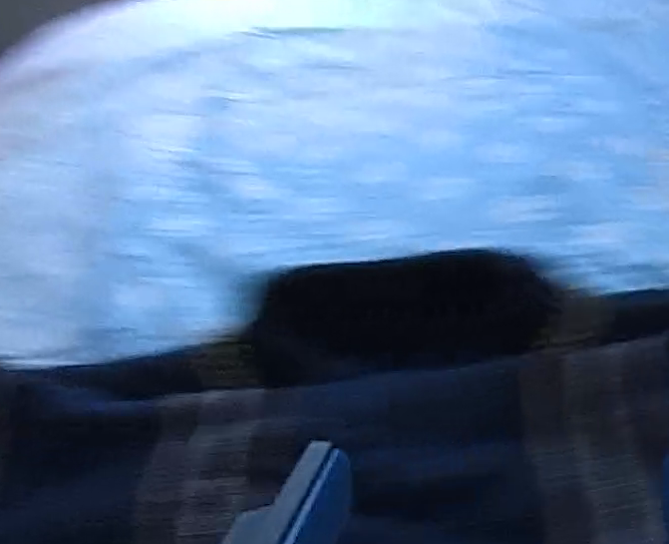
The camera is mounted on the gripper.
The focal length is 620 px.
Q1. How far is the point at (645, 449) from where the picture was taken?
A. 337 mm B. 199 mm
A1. B.

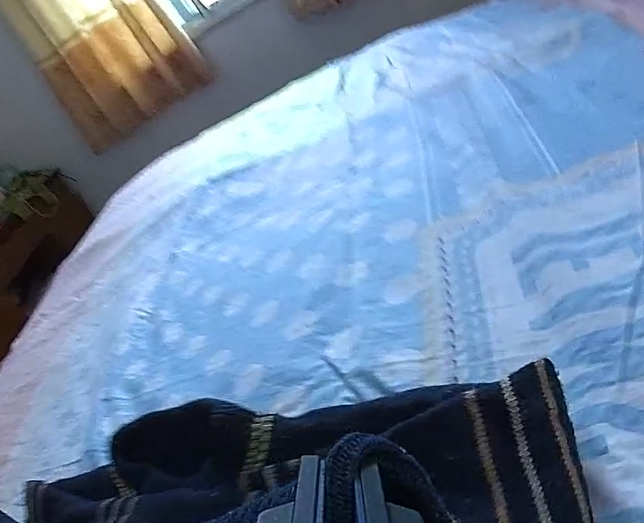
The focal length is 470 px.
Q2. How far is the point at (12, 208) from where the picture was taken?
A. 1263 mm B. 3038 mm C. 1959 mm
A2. C.

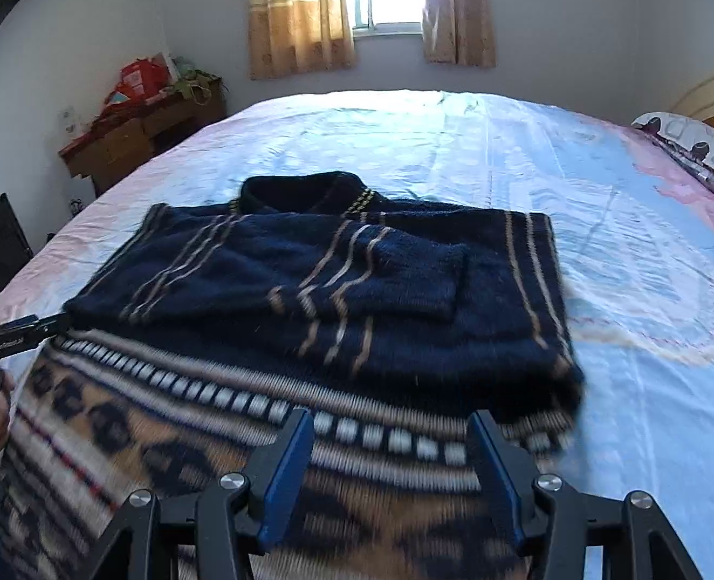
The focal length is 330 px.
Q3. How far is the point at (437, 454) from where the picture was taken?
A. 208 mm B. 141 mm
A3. B.

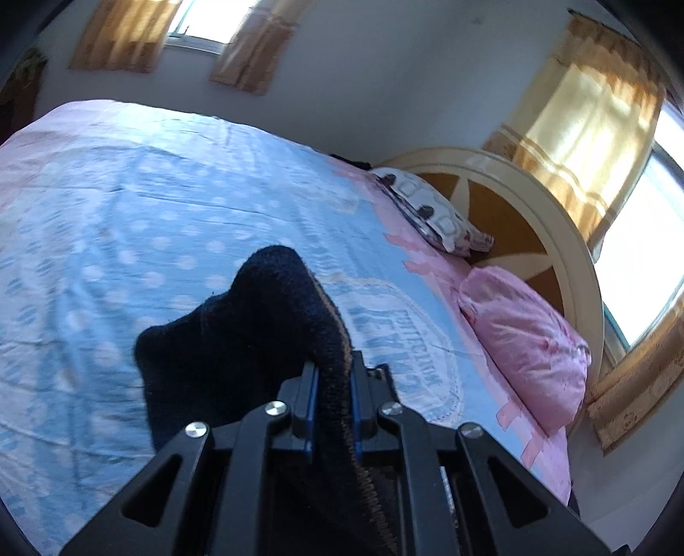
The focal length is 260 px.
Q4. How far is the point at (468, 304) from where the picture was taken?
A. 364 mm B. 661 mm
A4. B.

